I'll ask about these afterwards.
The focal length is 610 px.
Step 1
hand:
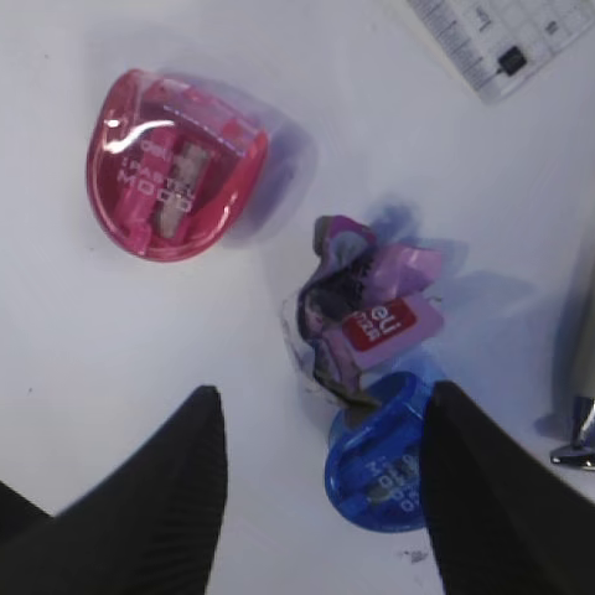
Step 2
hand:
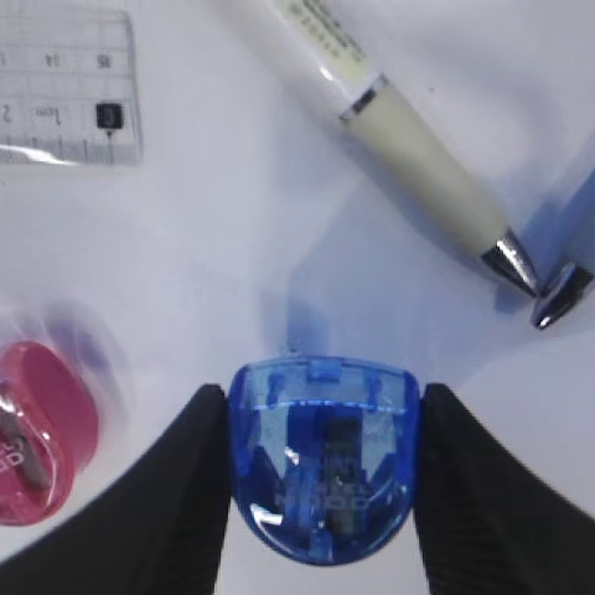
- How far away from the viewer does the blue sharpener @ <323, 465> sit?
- 4.2 in
